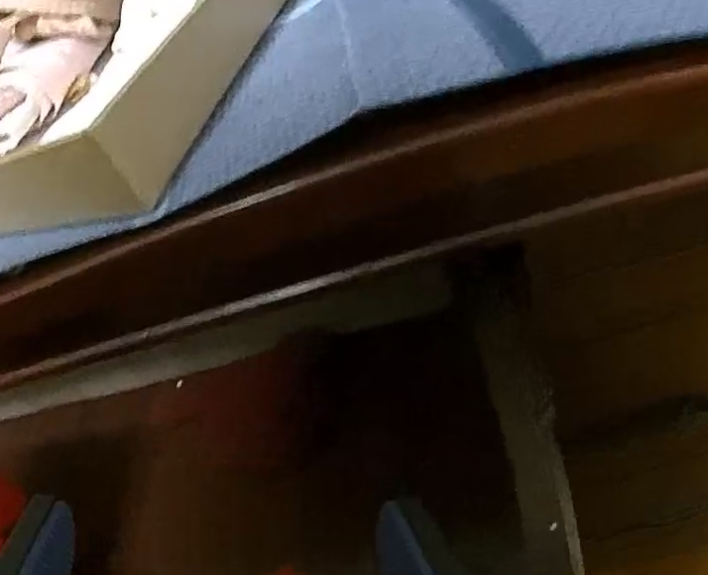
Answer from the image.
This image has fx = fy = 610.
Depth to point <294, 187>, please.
15.4 centimeters.
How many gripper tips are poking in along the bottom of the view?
Two
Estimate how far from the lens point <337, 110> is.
14.8 centimeters.
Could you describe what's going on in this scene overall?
The camera looks at the edge of a dark reddish-brown piece of wooden furniture with blue fabric on top. A pale open container holding pinkish and tan items sits on the fabric at the upper left. The area below the edge is dim, and two dark gripper tips poke in from the bottom.
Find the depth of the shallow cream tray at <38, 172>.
15.0 centimeters.
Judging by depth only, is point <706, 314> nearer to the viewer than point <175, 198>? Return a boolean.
False
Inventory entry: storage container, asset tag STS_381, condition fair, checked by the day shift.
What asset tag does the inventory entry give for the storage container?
The asset tag given is STS_381.
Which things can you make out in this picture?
A cream box, blue fabric, dark wooden furniture, gripper tips
